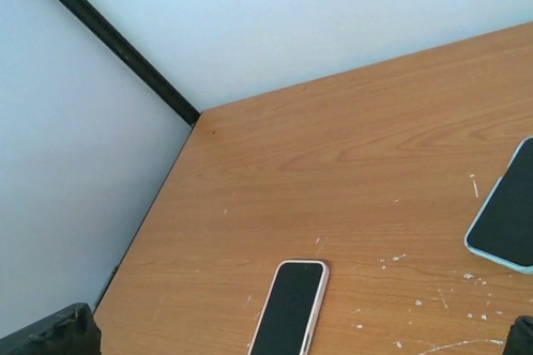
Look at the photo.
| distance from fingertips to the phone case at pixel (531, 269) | 357 millimetres. |
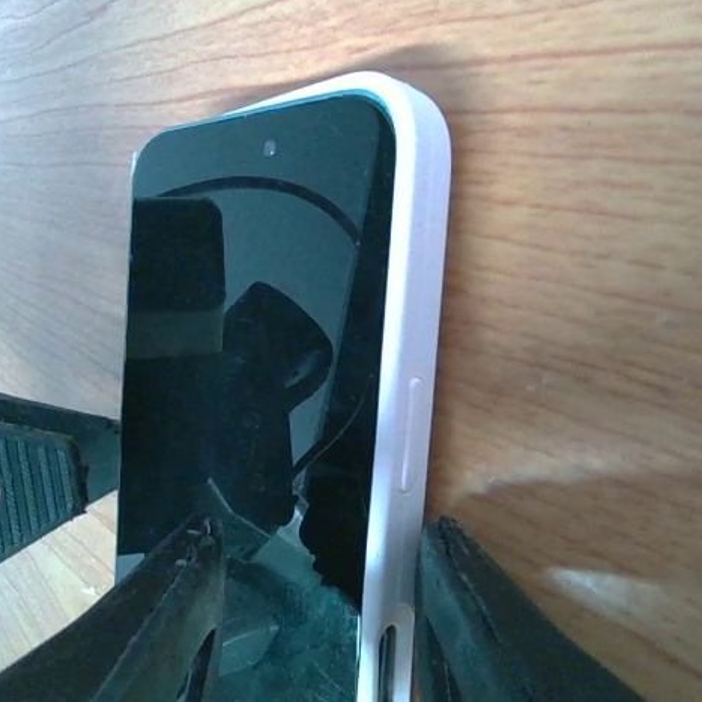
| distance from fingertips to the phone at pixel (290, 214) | 55 millimetres. |
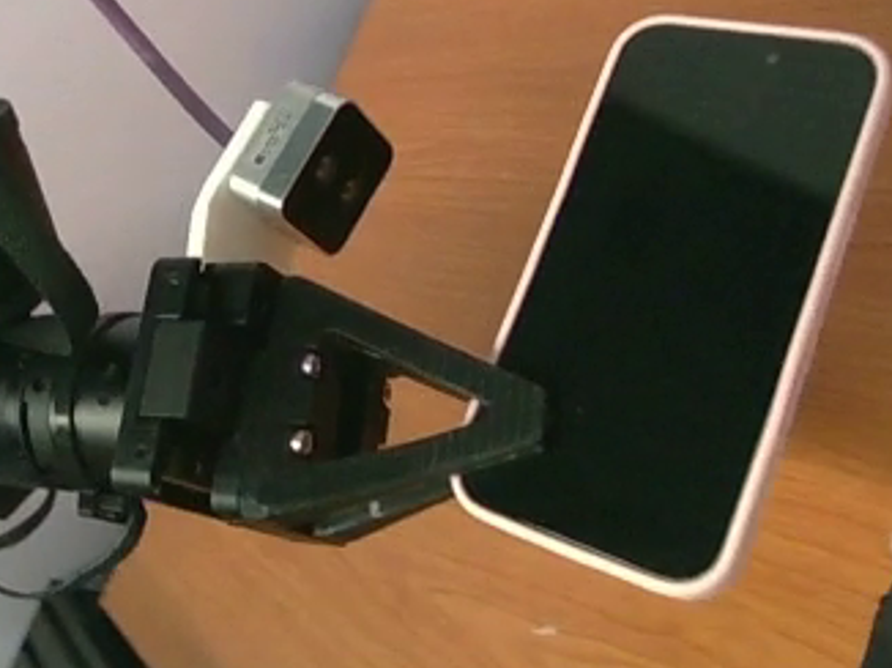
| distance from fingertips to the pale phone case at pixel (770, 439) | 182 millimetres. |
